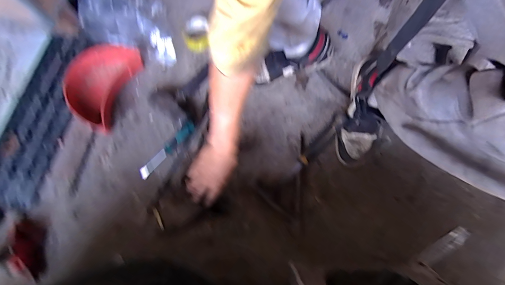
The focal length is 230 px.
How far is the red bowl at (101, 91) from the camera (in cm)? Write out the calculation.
Opposite edges: (136, 48), (94, 127)
True size ≈ 24.3 cm
Size in the image = √((136 − 94)² + (127 − 48)²) = 89 px
Depth = focal length × true size / size in the image = 230 × 24.3 / 89 = 62.8 cm
